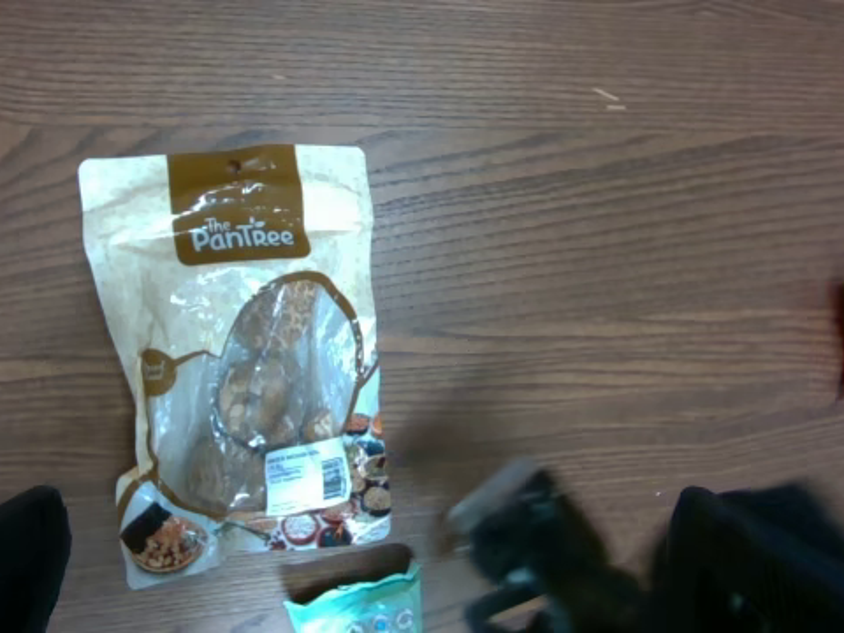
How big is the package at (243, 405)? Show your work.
True span ~ 21.7 cm
Endpoints: (222, 151), (256, 549)
Span in the image = sqrt((256 - 222)**2 + (549 - 151)**2) = 399 px
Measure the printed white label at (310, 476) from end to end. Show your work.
True span ~ 4.6 cm
Endpoints: (266, 485), (347, 469)
Span in the image = sqrt((347 - 266)**2 + (485 - 469)**2) = 83 px
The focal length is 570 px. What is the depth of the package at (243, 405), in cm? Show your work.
Distance = focal length * true span / span in the image = 570 * 21.7 / 399 = 31.0 cm
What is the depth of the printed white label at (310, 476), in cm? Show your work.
Distance = focal length * true span / span in the image = 570 * 4.6 / 83 = 31.6 cm
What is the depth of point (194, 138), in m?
0.32
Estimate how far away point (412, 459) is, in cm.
35.1
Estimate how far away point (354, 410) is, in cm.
32.6
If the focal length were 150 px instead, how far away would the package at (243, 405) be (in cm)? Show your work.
Distance = focal length * true span / span in the image = 150 * 21.7 / 399 = 8.2 cm
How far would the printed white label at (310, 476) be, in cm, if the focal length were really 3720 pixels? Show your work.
Distance = focal length * true span / span in the image = 3720 * 4.6 / 83 = 206.2 cm
